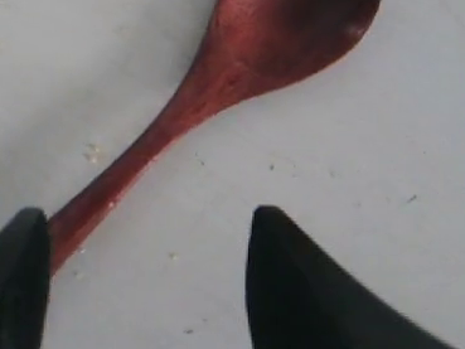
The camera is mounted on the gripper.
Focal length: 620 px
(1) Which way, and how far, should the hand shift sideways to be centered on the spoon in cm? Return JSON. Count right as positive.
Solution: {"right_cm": 4.7}
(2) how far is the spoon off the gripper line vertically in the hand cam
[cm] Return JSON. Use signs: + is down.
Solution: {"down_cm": -2.9}
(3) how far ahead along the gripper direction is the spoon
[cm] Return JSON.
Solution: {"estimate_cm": 8.9}
